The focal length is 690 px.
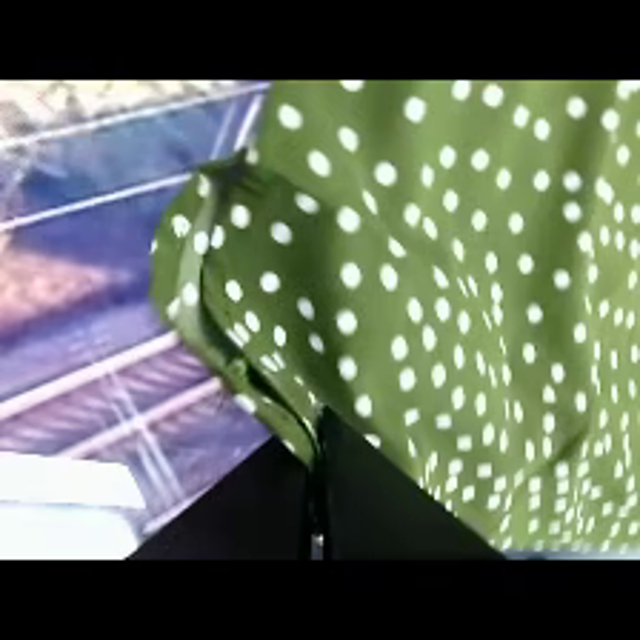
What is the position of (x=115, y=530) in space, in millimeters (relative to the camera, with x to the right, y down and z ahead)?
(-53, 58, 198)

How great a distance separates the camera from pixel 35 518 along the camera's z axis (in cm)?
18.4

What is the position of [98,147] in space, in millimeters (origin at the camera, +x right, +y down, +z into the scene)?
(-44, -41, 152)

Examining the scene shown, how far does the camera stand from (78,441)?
180 mm

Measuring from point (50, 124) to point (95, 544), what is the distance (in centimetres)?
11.7

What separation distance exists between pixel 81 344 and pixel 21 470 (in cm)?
3.8

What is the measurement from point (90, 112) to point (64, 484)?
0.097m

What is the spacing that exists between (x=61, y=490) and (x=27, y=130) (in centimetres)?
9.4

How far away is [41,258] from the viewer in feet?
0.512

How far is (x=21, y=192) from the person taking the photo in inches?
5.83

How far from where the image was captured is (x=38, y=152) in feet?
0.481

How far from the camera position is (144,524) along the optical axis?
0.203 metres

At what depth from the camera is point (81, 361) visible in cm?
17.1

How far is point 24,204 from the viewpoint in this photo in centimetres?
14.9

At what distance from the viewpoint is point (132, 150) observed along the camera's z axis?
0.156 m

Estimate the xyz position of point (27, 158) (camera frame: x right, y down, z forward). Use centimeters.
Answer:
(-5.8, -3.7, 14.6)
